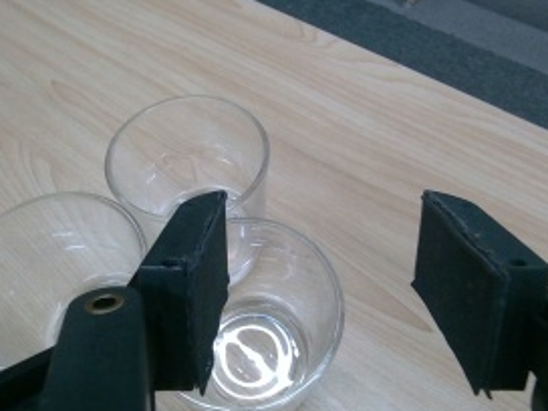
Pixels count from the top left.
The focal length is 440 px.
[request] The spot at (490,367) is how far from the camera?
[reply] 2.8 inches.
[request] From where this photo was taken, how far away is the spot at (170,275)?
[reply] 2.7 inches.
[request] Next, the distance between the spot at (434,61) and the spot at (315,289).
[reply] 48.5 inches.
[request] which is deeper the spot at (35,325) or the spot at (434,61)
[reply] The spot at (434,61).
